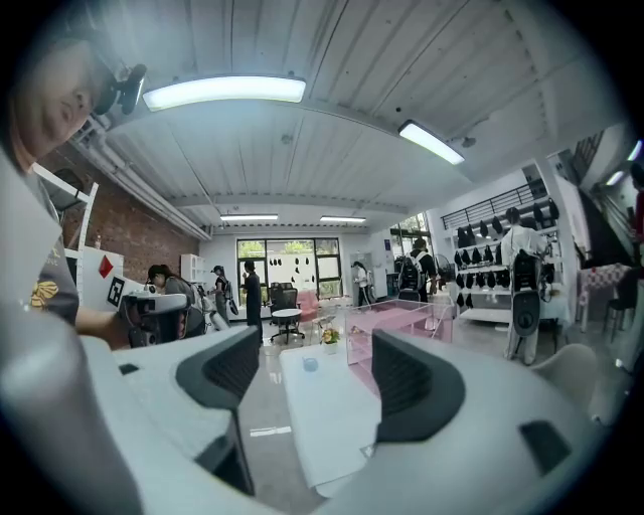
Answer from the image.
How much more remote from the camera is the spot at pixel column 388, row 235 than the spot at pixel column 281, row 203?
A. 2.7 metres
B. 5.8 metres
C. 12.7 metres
A.

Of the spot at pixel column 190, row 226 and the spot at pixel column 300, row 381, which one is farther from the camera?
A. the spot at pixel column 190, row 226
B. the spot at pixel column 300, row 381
A.

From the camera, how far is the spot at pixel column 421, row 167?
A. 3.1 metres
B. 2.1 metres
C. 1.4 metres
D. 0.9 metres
B.

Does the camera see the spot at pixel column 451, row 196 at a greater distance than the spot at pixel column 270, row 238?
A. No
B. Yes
A.

